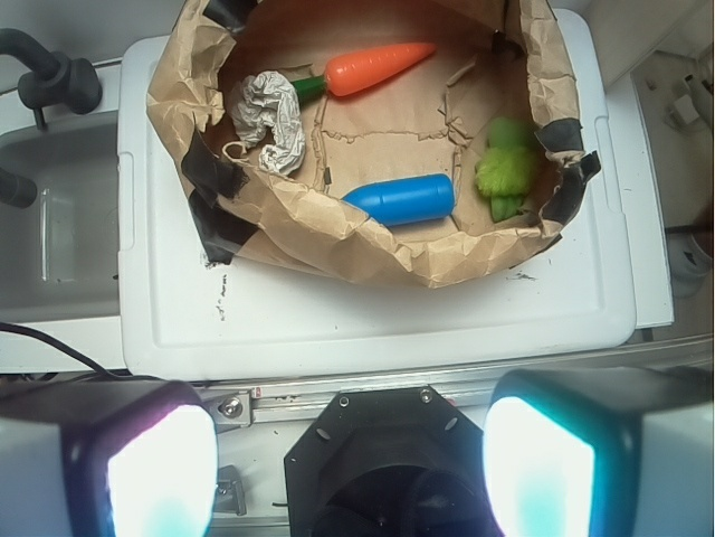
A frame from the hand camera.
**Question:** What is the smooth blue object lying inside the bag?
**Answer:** It is a blue plastic bottle.

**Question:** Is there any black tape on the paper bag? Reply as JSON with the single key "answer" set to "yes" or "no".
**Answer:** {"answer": "yes"}

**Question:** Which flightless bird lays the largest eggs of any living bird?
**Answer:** The ostrich

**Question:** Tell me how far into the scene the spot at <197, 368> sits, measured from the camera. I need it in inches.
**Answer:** 11.5

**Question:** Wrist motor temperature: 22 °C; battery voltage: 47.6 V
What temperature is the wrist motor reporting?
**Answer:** The wrist motor is reporting 22 °C.

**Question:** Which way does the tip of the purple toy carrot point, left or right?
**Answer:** The toy carrot is orange, not purple, and its tip points right.

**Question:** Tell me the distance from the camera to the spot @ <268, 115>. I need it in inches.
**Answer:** 10.9

